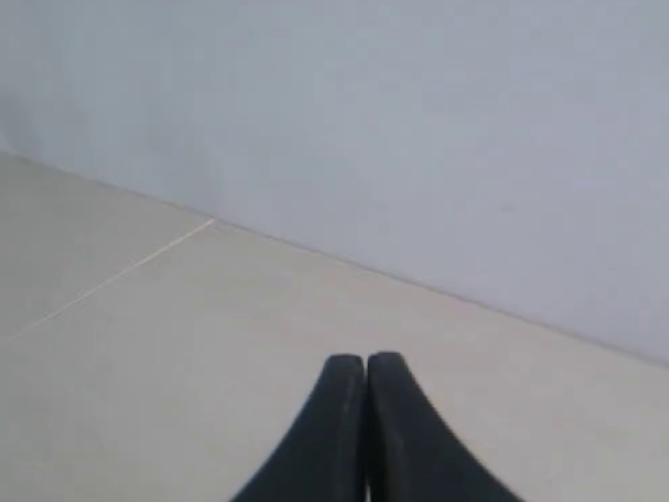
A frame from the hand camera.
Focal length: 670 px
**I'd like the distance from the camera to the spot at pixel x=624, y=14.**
46.8 cm

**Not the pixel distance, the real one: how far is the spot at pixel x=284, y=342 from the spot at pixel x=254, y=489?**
69.4 cm

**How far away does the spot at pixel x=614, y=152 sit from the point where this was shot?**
53.0 cm

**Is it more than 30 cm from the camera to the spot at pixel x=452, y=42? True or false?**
true

